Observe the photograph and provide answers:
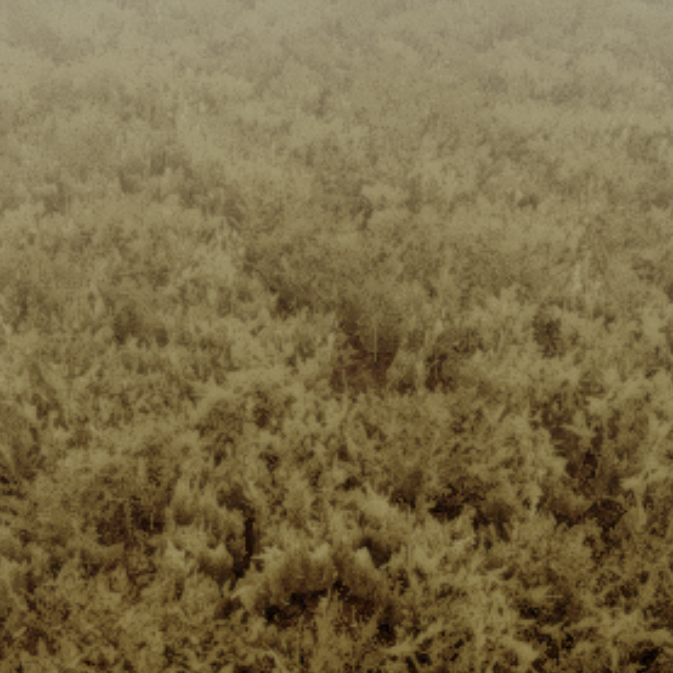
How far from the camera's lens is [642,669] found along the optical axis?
12.4ft

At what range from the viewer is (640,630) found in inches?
133

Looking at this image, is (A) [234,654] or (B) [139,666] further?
(A) [234,654]

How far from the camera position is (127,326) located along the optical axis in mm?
4866

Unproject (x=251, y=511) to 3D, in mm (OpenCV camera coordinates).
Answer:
(-446, 856, 4116)

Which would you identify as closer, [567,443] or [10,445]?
[10,445]

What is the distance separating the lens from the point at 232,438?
4.27m

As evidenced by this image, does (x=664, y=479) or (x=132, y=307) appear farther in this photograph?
(x=132, y=307)

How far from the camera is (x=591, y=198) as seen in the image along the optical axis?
20.5 ft

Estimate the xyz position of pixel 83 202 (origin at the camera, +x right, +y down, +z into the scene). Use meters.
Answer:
(-1.95, -1.05, 5.77)

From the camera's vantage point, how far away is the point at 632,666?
3479mm

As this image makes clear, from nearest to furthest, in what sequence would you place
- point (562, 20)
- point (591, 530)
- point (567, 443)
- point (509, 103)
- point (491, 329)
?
point (591, 530), point (567, 443), point (491, 329), point (509, 103), point (562, 20)

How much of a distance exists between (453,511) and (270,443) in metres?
1.04

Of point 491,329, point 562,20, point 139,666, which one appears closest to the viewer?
point 139,666

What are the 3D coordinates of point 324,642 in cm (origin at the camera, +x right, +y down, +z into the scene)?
(-6, 112, 314)

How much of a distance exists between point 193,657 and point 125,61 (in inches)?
221

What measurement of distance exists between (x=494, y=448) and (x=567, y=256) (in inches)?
82.7

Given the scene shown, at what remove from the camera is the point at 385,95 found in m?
7.48

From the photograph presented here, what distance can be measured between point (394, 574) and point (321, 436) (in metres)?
0.75

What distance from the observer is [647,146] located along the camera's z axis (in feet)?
24.4

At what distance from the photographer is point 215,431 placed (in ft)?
13.5

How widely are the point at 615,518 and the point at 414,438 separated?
118 centimetres

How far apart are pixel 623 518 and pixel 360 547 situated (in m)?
1.30
